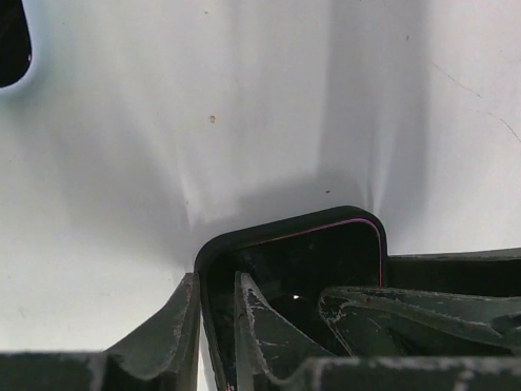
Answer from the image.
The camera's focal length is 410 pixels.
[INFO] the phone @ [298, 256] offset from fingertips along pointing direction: 0.3 inches.
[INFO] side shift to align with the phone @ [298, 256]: 1.1 inches to the right.
